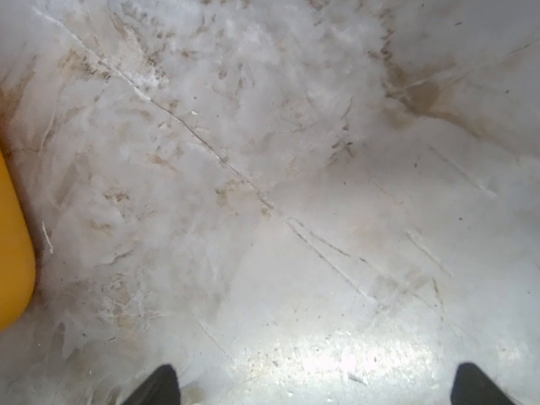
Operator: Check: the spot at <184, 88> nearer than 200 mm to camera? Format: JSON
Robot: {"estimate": true}
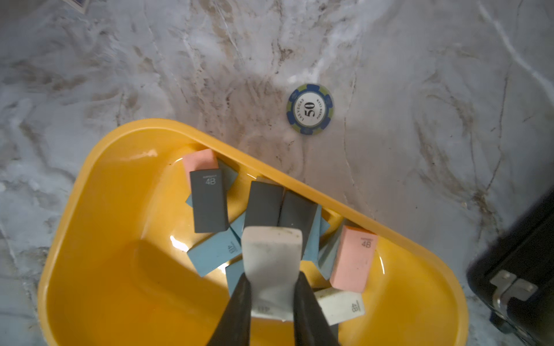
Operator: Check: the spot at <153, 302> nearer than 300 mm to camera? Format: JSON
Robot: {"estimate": true}
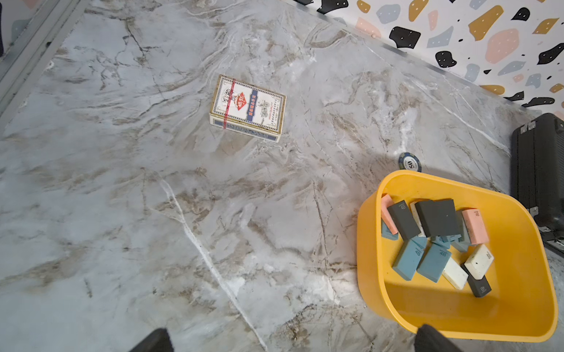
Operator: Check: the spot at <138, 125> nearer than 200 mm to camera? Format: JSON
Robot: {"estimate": false}
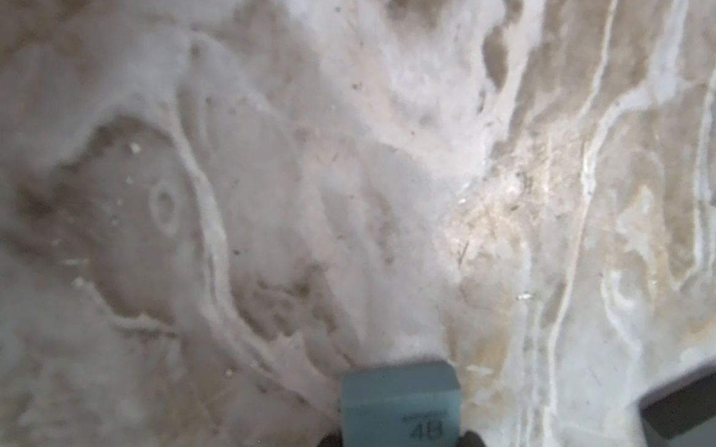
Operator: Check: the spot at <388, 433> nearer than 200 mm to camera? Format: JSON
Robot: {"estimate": true}
